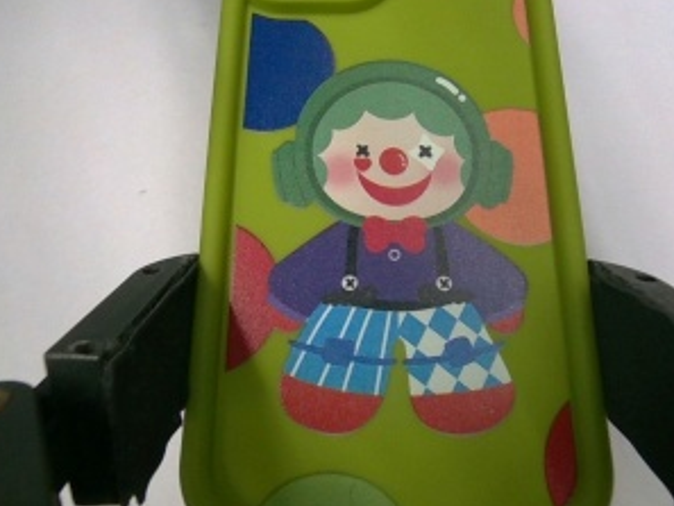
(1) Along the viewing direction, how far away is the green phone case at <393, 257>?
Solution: 8.4 centimetres
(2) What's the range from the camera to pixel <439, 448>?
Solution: 7.5 centimetres
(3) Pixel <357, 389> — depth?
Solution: 7.7 centimetres
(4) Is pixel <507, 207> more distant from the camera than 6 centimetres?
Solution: Yep
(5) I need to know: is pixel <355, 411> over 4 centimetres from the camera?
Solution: Yep
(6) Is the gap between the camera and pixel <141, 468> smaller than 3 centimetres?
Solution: Nope
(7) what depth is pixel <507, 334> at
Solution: 8.0 centimetres
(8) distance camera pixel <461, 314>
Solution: 8.1 centimetres
